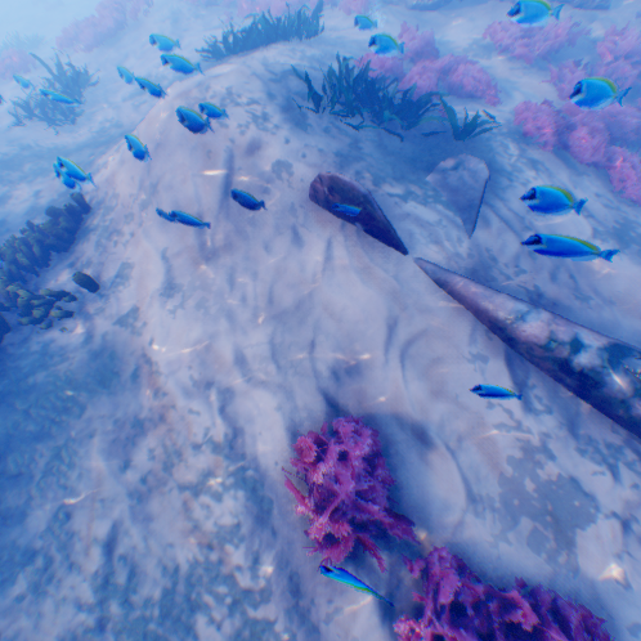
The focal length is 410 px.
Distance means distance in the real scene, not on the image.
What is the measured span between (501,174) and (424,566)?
6701mm

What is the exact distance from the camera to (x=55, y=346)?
22.5 feet

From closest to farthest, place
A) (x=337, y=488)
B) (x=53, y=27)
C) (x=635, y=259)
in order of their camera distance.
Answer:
(x=337, y=488) → (x=635, y=259) → (x=53, y=27)

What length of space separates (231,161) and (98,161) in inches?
177

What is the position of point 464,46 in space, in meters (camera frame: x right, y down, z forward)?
(4.20, -8.02, 11.52)

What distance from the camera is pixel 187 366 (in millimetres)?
6167

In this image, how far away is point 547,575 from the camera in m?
4.85

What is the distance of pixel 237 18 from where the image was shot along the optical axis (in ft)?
55.0

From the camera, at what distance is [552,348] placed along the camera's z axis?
5685mm

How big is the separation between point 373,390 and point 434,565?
2021 millimetres

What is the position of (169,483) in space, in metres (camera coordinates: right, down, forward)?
(-1.94, 2.06, 5.43)

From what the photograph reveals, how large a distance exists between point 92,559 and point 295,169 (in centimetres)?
627

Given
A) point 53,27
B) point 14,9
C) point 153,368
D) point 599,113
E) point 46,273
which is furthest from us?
point 14,9

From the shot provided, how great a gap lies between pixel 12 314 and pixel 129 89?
9.87 m

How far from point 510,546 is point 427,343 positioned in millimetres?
2527

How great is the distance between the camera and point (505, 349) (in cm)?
610

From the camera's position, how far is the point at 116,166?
8490mm

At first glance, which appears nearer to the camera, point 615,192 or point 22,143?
point 615,192

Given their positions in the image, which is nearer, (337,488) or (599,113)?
(337,488)

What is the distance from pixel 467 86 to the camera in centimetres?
971

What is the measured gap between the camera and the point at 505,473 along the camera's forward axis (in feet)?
17.5

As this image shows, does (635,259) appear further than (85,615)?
Yes

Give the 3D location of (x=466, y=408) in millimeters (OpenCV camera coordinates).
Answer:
(1950, 1156, 5679)
